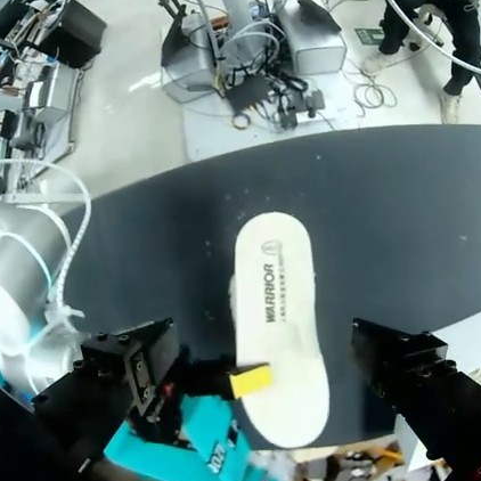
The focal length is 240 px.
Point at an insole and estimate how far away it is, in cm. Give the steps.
Position in the image: (278, 303)
Endpoints: (235, 336), (316, 326)
Size in the image = √((316 - 235)² + (336 - 326)²) = 82 px
Real size ≈ 7.0 cm
Depth = focal length · real size / size in the image = 240 · 7.0 / 82 = 20.5 cm
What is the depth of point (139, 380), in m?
0.063
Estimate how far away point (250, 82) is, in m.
0.934
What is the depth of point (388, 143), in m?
0.329
